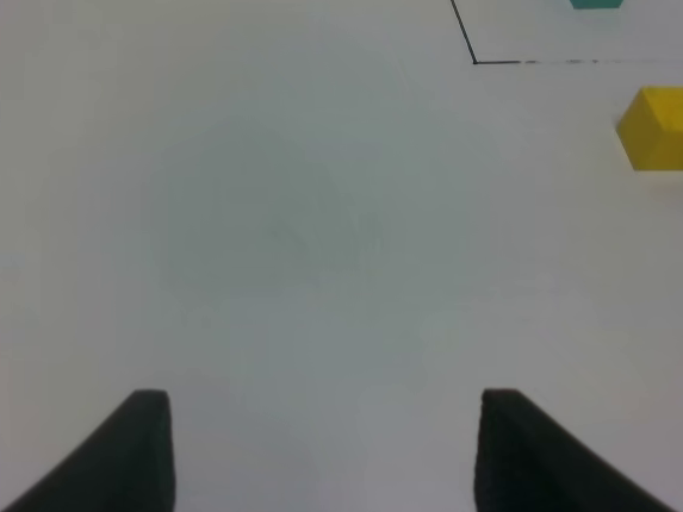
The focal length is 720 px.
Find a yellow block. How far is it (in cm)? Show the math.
Pixel: (652, 129)
Endpoints: (652, 87), (652, 169)
Apparent size = 169 - 87 = 82 px
Real size ≈ 5.4 cm
Distance from the camera = focal length · real size / apparent size = 720 · 5.4 / 82 = 47.4 cm
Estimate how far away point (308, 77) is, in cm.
52.2
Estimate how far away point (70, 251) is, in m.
0.41
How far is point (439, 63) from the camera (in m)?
0.54
